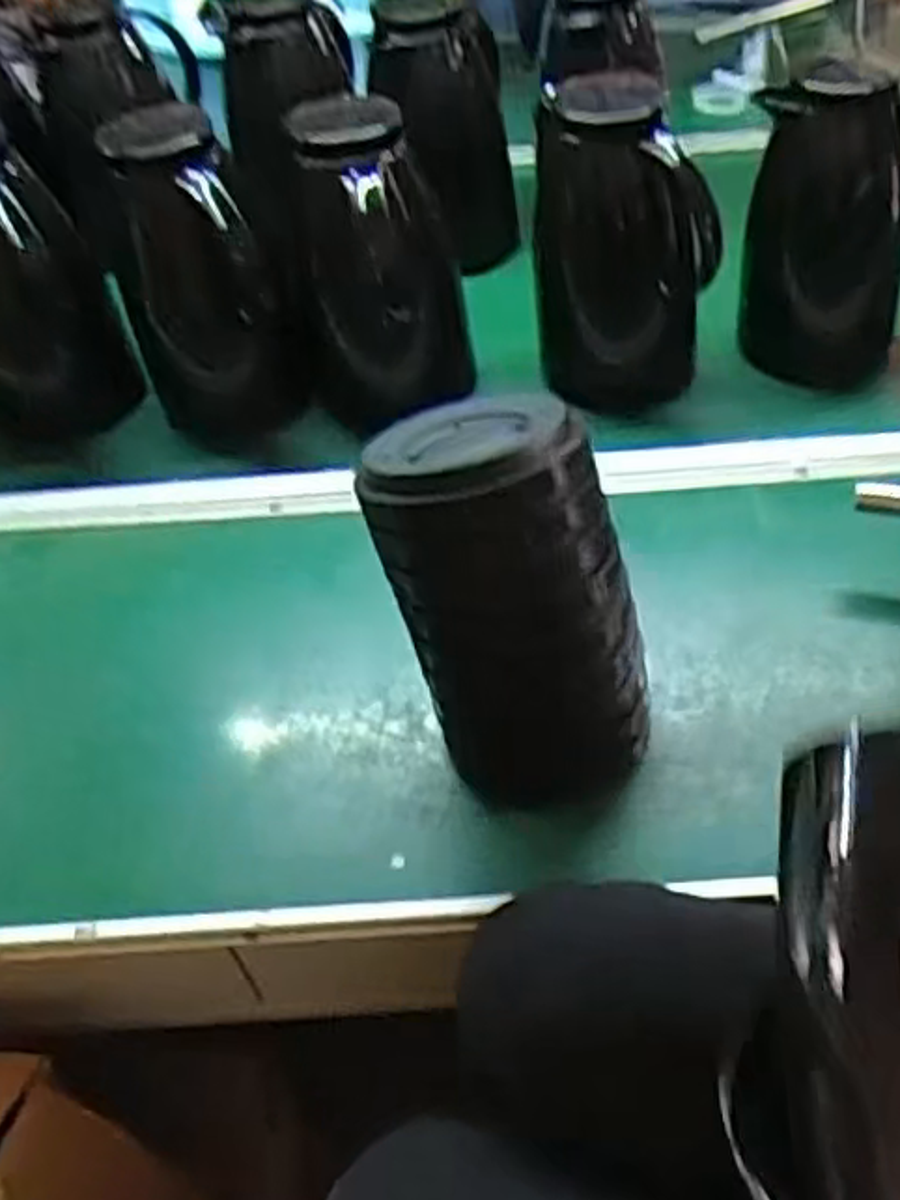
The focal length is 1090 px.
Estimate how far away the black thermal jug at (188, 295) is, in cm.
83.7
